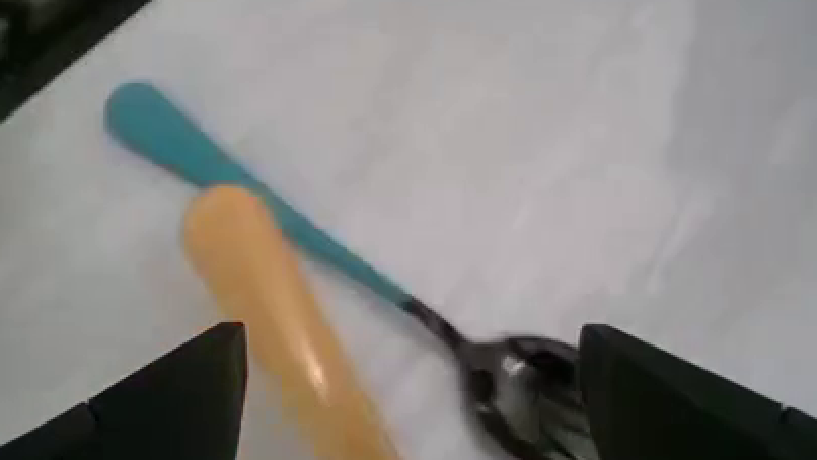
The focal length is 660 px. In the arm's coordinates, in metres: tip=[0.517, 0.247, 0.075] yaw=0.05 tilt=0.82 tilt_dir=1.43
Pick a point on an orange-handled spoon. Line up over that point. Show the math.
Orange-handled spoon: pixel (296, 359)
Spot straight below the gripper: (361, 402)
Gap right in the image ≈ -0.016 m
Gap up in the image ≈ 0.009 m
Image right, in the arm's axes = (cos(yaw), sin(yaw)) = (cos(0.05), sin(0.05)) = (0.999, 0.050)
Image up, in the arm's axes = (-sin(yaw), cos(yaw)) = (-0.050, 0.999)
Move = gap right · image right + gap up · image up = -0.016 · (0.999, 0.050) + 0.009 · (-0.050, 0.999) = (-0.016, 0.008) m
New position = tip + move = (0.517, 0.247) + (-0.016, 0.008) = (0.501, 0.255) m
Length of the move = √((-0.016)² + 0.008²) = 0.018 m
Lined up to begin with (within 0.02 m)? 0.018 < 0.02, so yes
